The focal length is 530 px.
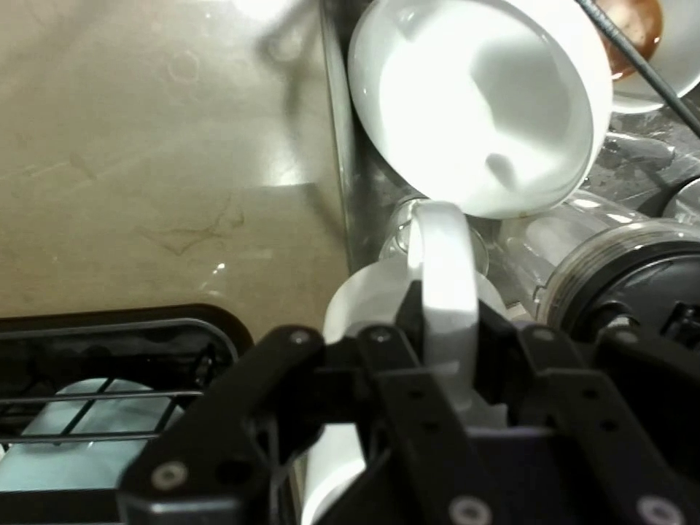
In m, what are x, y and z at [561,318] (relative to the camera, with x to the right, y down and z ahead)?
(0.105, 0.028, 0.268)

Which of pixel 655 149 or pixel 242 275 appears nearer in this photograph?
pixel 242 275

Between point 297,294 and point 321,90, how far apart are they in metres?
0.10

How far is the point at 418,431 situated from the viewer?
0.08m

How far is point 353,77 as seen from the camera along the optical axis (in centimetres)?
33.9

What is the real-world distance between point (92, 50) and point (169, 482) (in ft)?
0.69

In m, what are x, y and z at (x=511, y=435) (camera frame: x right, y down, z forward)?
(0.028, 0.030, 0.094)

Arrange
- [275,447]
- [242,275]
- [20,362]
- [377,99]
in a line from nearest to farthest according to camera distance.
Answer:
1. [275,447]
2. [242,275]
3. [20,362]
4. [377,99]

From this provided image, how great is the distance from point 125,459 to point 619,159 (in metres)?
0.39

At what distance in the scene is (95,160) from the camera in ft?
0.81

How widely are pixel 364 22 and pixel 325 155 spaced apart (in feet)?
0.39

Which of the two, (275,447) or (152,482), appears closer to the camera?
(152,482)

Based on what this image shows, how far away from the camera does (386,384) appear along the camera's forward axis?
0.10m

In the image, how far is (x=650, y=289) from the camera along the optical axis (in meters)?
0.24

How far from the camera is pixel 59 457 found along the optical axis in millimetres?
217

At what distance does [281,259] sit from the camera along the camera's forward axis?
259 millimetres

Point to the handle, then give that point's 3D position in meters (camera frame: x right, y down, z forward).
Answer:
(446, 291), at (0.026, 0.008, 0.145)

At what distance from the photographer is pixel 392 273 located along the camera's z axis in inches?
8.19
